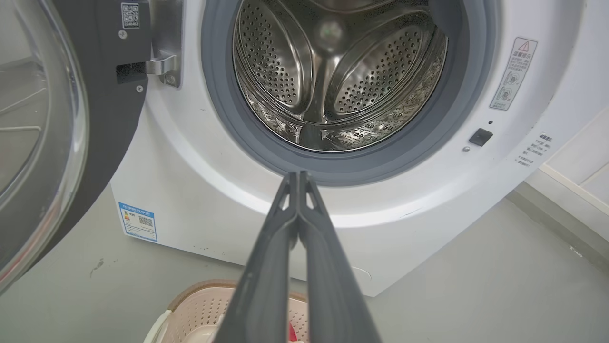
the surface at (369, 103) distance to camera = 70.2 cm
the surface at (443, 178)-the surface at (47, 129) closer to camera = the surface at (47, 129)
camera depth of the surface at (525, 212) = 123.2 cm
the surface at (482, 61) observed depth = 25.6 cm
the surface at (200, 112) observed depth = 32.9 cm
the surface at (176, 327) depth = 36.0 cm
